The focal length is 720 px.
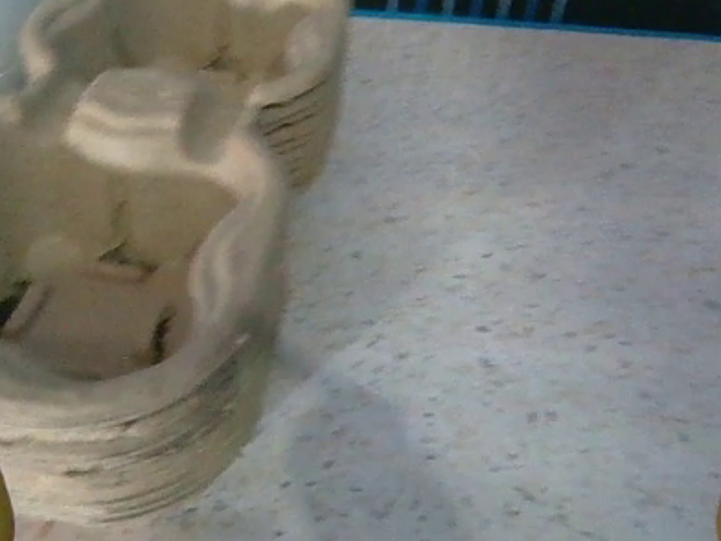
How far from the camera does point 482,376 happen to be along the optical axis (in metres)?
0.259

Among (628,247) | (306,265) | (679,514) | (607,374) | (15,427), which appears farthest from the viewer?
(628,247)

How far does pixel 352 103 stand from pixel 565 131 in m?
0.112

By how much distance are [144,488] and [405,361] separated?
0.118 m

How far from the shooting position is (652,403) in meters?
0.258

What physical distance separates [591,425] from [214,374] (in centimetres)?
15.0

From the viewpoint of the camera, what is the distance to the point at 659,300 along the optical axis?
292 millimetres

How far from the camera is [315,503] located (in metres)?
0.221

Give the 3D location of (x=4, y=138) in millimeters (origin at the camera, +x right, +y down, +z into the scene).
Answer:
(-101, -37, 200)

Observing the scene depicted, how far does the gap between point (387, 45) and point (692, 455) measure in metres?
0.276

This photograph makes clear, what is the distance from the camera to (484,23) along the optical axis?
461 mm

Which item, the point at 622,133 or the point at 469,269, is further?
the point at 622,133

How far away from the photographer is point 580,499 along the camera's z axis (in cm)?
23.1

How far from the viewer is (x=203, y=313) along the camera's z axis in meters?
0.159

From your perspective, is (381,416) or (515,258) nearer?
(381,416)

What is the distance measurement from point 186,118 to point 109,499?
0.104 m

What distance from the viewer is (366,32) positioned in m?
0.424

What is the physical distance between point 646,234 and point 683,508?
13.0 cm

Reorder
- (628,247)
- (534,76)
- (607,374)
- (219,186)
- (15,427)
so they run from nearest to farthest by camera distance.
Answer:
(15,427) → (219,186) → (607,374) → (628,247) → (534,76)

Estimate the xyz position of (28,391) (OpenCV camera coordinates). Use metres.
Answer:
(-0.065, 0.024, 0.141)

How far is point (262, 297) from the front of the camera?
16.5cm

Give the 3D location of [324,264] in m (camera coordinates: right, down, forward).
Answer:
(-0.015, -0.003, 0.290)

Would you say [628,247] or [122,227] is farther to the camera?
[628,247]
